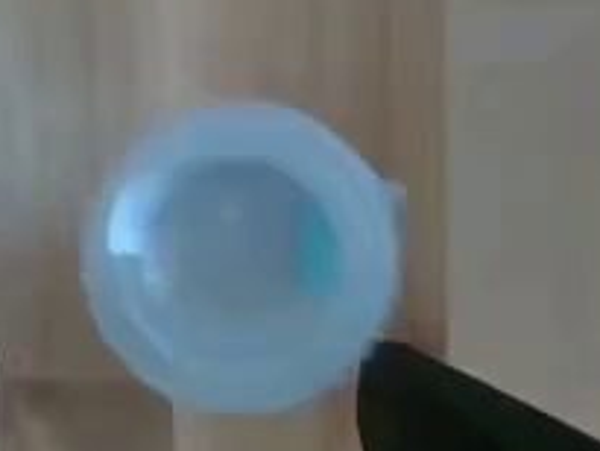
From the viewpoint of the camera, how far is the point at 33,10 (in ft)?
0.489

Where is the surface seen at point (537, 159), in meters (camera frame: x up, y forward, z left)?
(0.010, 0.156, -0.035)

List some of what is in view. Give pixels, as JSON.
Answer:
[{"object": "small bluish bottle", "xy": [241, 253]}]

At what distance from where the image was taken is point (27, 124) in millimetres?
150

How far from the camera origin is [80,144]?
15.1 centimetres

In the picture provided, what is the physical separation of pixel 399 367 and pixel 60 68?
79 millimetres

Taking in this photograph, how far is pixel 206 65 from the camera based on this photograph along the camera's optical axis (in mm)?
152

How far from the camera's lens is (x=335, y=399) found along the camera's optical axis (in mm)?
157

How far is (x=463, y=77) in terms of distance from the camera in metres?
0.154

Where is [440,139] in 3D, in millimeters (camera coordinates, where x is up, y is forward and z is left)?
(13, 155, -20)

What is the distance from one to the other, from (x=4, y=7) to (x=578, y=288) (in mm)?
100

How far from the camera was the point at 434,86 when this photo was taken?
6.07 inches

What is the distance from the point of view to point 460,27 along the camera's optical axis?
0.505 feet
